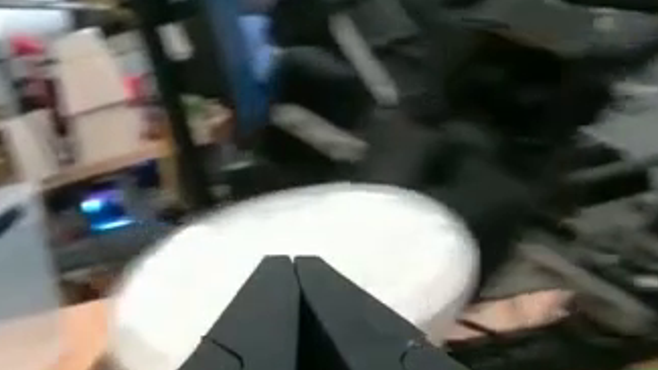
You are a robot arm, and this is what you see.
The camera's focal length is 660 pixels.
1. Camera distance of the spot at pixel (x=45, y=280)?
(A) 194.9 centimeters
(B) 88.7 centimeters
B
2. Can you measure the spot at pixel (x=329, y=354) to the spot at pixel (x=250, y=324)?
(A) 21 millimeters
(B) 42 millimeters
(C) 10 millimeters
C
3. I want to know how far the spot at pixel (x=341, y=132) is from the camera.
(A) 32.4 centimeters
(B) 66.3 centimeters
A
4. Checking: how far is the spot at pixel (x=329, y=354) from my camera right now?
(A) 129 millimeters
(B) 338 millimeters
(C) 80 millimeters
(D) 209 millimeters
C
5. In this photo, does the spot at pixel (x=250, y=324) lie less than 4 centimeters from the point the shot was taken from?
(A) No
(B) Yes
A
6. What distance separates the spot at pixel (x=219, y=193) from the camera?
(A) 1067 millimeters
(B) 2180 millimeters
A
